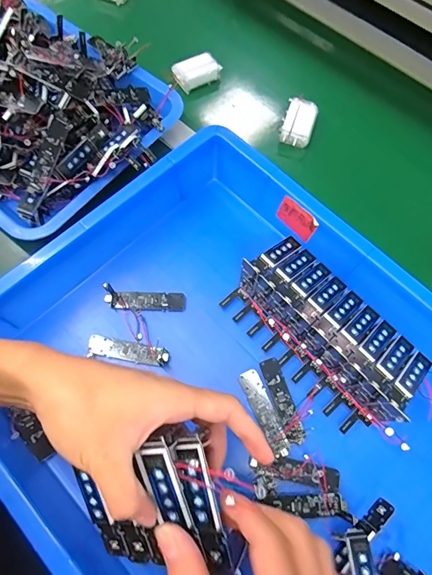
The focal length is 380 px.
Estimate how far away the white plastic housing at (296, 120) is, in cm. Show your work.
Edges: (305, 99), (291, 146)
Real span ≈ 6.3 cm
Span in pixels = √((305 - 291)² + (146 - 99)²) = 49 px
Distance = focal length · real span / span in pixels = 380 · 6.3 / 49 = 48.9 cm
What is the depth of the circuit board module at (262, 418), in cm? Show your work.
Edges: (245, 371), (285, 455)
Real span ≈ 8.8 cm
Span in pixels = √((285 - 245)² + (455 - 371)²) = 93 px
Distance = focal length · real span / span in pixels = 380 · 8.8 / 93 = 36.0 cm
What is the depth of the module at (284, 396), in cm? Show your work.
Edges: (266, 359), (299, 444)
Real span ≈ 8.7 cm
Span in pixels = √((299 - 266)² + (444 - 359)²) = 91 px
Distance = focal length · real span / span in pixels = 380 · 8.7 / 91 = 36.3 cm
